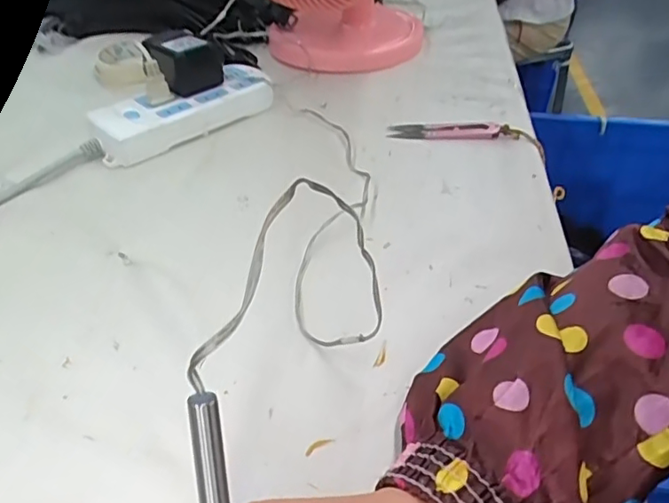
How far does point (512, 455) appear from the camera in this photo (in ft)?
0.70

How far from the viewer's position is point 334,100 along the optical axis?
578 mm

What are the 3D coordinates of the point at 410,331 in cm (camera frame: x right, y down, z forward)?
(4.7, 5.0, 34.3)

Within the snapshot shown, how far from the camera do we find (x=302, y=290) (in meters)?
0.37

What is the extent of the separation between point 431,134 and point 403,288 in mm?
210

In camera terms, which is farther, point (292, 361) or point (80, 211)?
point (80, 211)

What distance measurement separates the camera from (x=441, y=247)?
0.40 metres

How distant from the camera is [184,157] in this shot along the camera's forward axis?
516 millimetres

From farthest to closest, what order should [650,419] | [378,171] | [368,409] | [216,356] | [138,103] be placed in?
1. [138,103]
2. [378,171]
3. [216,356]
4. [368,409]
5. [650,419]

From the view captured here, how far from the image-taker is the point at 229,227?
0.43 m

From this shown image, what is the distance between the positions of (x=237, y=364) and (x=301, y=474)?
79 mm

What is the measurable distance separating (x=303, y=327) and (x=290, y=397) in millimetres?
51

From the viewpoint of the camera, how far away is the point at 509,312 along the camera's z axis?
0.943ft

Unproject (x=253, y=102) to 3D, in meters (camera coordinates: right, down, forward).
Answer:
(-0.083, -0.152, 0.562)

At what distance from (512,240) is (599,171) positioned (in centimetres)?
94.8

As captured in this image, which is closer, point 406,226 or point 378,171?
point 406,226

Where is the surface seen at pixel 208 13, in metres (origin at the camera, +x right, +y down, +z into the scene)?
(-0.161, -0.305, 0.708)

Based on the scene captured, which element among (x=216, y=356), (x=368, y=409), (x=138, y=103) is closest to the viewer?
(x=368, y=409)

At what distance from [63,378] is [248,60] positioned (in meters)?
0.45

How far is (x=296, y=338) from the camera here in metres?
0.34

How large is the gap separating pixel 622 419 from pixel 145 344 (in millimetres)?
262

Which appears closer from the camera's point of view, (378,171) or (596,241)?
(378,171)

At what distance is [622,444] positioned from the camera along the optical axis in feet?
0.76
